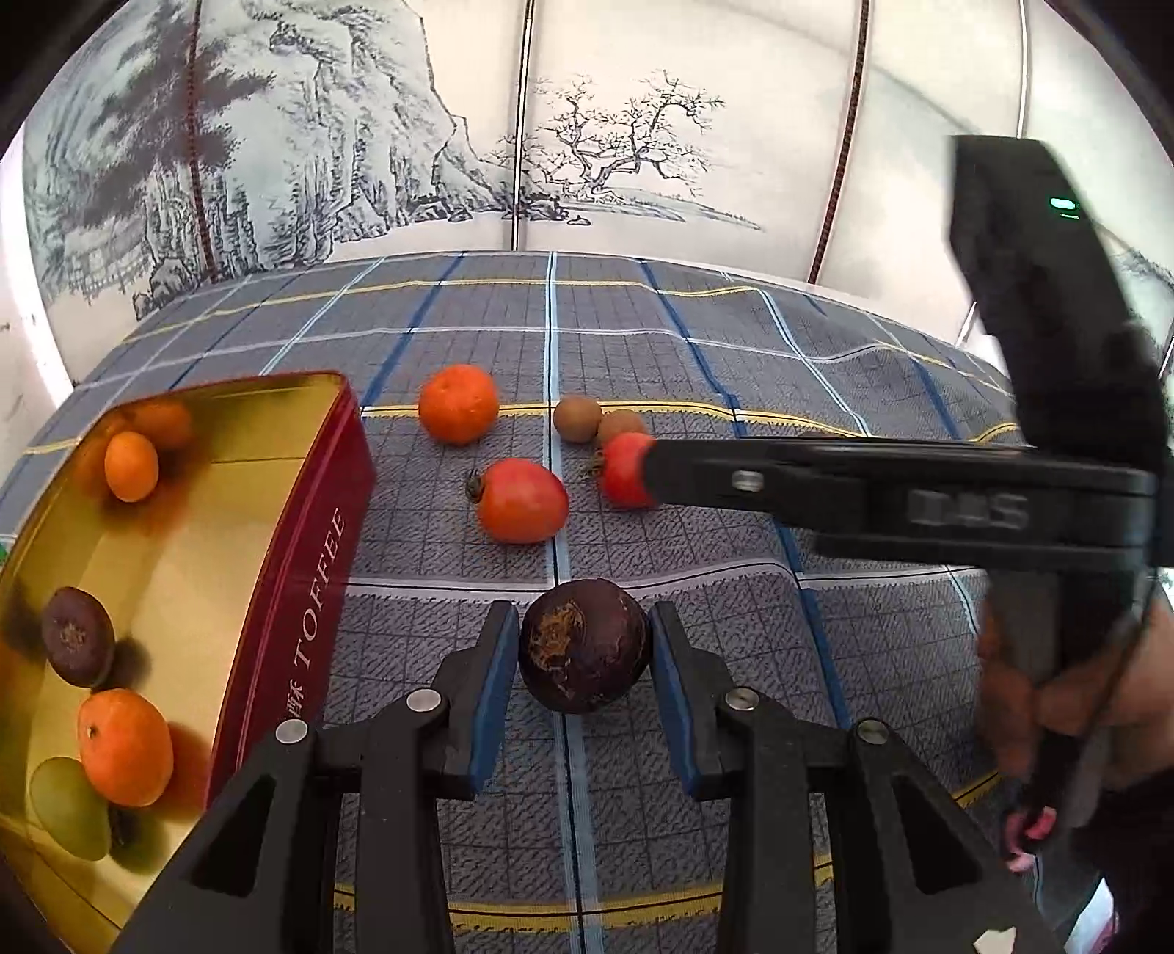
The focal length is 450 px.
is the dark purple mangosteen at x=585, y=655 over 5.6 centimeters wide No
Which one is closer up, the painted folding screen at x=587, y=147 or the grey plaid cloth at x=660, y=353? The grey plaid cloth
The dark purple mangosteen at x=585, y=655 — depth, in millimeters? Approx. 107 millimeters
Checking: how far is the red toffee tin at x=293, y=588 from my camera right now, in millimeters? Approx. 107 millimeters
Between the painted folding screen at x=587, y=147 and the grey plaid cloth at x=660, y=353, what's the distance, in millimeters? Approx. 436 millimeters
